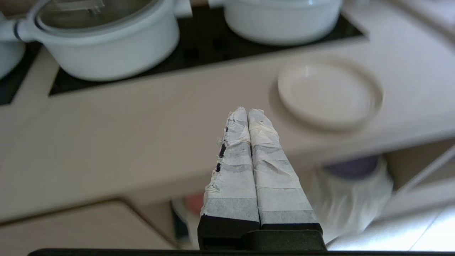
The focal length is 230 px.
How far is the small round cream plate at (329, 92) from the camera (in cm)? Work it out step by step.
Actual size ≈ 20.8 cm
Endpoints: (278, 80), (381, 105)
Size in the image = √((381 - 278)² + (105 - 80)²) = 106 px
Depth = focal length × actual size / size in the image = 230 × 20.8 / 106 = 45.1 cm
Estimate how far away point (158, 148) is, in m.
0.42
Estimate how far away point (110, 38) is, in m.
0.46
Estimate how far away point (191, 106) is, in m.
0.48
